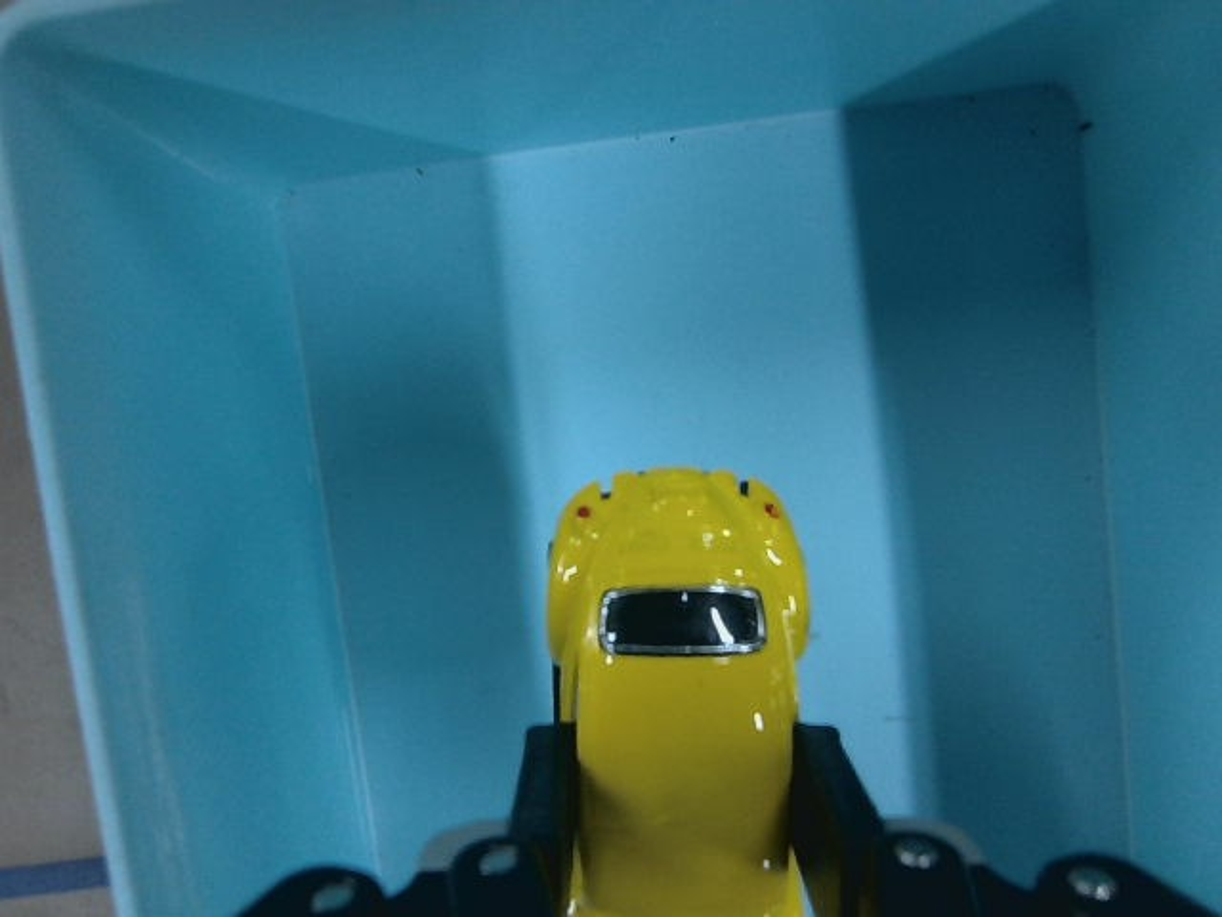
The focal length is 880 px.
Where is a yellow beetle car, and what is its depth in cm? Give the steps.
Pixel: (676, 591)
Edges: (558, 693), (797, 693)
Span in the image = 797 - 558 = 239 px
Real span ~ 4.0 cm
Distance = focal length * real span / span in the image = 880 * 4.0 / 239 = 14.7 cm
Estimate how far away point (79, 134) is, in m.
0.166
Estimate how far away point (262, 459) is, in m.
0.223
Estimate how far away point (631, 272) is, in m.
0.242
